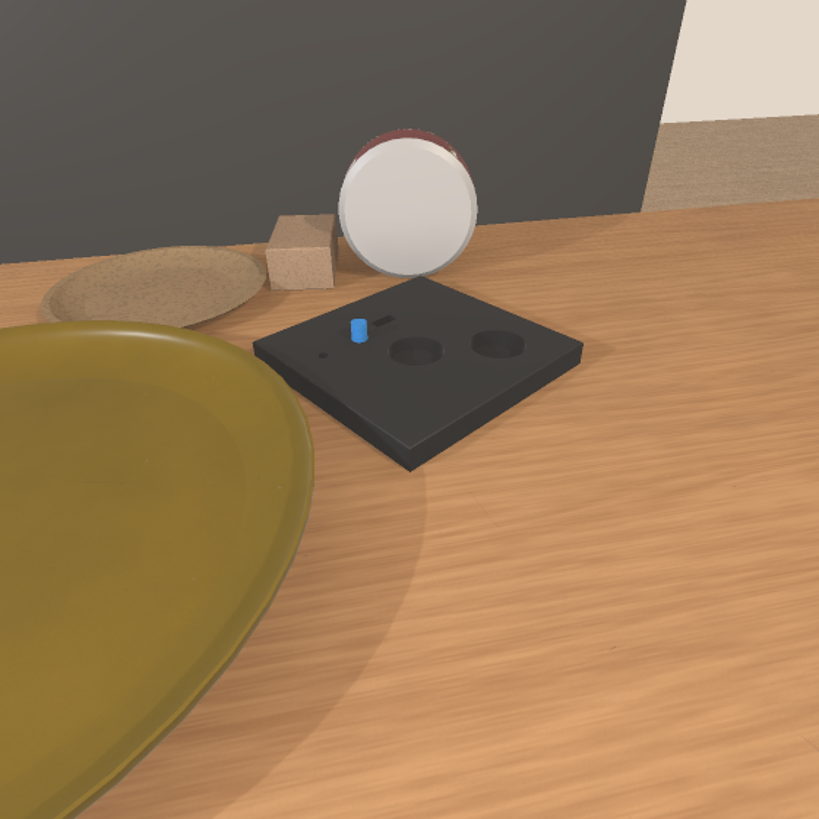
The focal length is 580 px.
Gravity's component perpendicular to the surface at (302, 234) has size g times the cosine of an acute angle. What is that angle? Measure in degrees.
0
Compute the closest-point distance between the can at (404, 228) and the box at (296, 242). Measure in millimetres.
9
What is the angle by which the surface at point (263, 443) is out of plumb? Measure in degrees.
72
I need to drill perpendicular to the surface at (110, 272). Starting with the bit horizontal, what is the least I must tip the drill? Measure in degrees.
70
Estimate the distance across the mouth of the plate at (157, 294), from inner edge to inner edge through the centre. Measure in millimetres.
121
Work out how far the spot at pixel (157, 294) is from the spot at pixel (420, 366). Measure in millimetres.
193
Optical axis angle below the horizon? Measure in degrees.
36
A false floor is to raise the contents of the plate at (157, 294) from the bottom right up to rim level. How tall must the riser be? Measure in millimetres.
7
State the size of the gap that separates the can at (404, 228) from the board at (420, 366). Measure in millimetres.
20
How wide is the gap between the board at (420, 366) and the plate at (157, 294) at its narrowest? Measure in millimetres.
44
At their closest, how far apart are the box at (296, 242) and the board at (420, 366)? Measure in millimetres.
43
